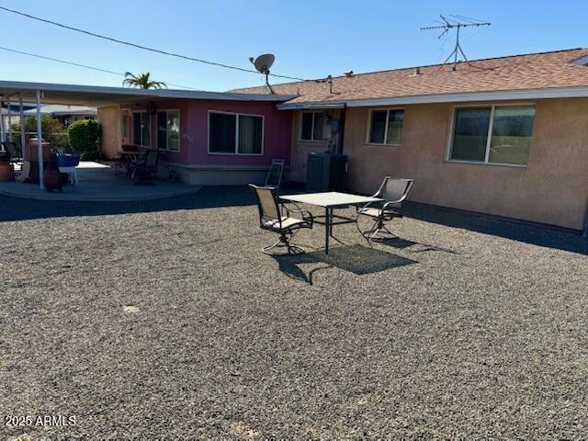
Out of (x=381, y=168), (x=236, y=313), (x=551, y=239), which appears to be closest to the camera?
(x=236, y=313)

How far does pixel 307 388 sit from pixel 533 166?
25.8ft

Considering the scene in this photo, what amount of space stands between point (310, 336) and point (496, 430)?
1546 mm

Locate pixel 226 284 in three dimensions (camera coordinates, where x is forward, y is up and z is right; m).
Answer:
(4.83, -0.71, -0.75)

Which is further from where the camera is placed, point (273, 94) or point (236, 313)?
point (273, 94)

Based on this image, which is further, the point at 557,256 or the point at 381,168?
the point at 381,168

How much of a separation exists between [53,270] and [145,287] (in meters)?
1.30

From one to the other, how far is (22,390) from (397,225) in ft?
23.1

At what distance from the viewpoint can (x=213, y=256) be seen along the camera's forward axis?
5.91m

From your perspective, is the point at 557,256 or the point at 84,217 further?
the point at 84,217

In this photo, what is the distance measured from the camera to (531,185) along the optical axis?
29.0 ft

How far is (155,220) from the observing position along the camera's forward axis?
824 centimetres

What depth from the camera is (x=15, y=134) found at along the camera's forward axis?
71.2ft

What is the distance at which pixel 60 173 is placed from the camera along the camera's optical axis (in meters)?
10.8

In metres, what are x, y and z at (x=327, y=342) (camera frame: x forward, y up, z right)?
(3.55, -0.99, 0.27)

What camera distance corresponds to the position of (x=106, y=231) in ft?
23.4

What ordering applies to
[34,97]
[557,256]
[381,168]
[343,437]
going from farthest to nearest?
1. [34,97]
2. [381,168]
3. [557,256]
4. [343,437]

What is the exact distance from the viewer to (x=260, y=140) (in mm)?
14406

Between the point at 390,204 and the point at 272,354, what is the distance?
15.4 feet

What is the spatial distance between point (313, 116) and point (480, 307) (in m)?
10.8

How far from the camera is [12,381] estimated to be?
110 inches

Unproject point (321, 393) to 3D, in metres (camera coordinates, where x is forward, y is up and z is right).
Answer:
(2.83, -1.12, 0.18)

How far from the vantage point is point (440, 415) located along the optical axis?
8.64 feet
